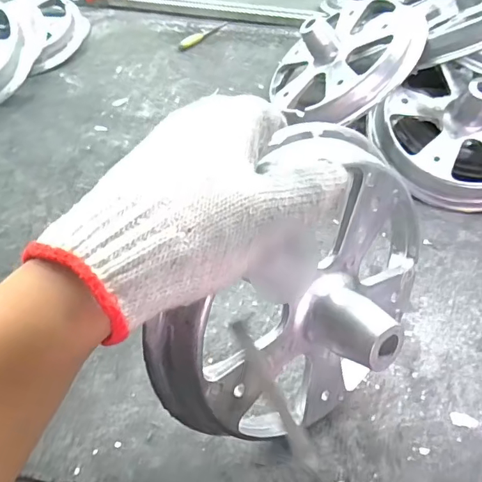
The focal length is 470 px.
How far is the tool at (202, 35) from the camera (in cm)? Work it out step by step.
Opposite edges: (178, 48), (227, 23)
Physical span across the view: about 9.6 cm
Apparent span = sqrt((227 - 178)^2 + (48 - 23)^2) = 55 px
Depth = focal length * physical span / apparent span = 470 * 9.6 / 55 = 82.0 cm
